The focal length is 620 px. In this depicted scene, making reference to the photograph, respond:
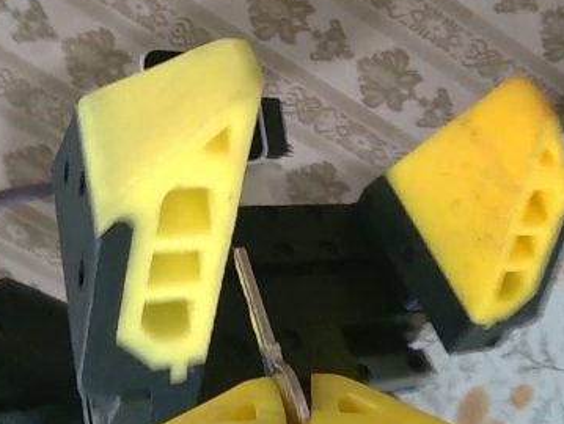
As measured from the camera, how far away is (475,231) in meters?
0.162

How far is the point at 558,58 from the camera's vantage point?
63.5 centimetres

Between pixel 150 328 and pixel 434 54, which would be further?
pixel 434 54

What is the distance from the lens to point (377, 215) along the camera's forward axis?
20.3cm

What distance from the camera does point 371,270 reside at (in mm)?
197

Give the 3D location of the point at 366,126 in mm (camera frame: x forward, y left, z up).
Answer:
(654, -91, 92)

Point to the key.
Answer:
(250, 303)

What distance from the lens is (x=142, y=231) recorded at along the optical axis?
0.348 ft

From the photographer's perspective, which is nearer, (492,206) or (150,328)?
(150,328)

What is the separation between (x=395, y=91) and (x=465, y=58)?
0.266 ft

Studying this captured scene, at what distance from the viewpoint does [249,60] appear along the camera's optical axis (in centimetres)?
10.5

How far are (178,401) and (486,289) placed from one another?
0.082 m

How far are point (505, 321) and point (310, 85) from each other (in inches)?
19.77

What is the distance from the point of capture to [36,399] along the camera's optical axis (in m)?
0.213

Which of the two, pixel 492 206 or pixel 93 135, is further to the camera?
pixel 492 206

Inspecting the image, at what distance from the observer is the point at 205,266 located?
0.382 feet

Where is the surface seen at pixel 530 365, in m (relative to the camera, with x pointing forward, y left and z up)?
(0.462, -0.186, -0.114)

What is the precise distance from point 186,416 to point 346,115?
0.590 meters
